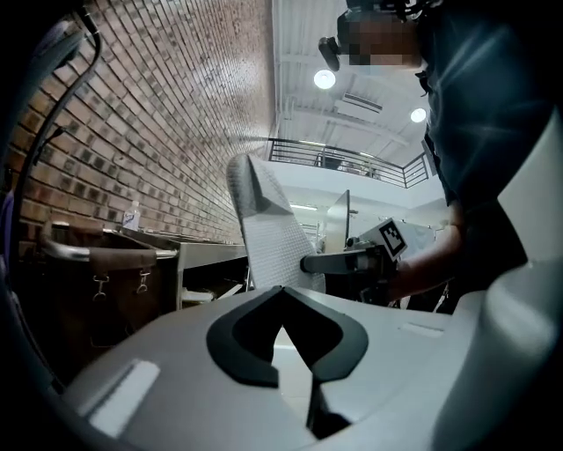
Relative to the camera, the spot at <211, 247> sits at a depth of 1.6ft.
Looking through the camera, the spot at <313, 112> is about 12.4ft away.
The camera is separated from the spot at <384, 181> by 10.6ft.
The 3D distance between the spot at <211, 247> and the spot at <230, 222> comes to 4.8ft.
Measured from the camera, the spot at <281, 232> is 0.7ft away.
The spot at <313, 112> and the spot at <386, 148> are 10.3ft apart.
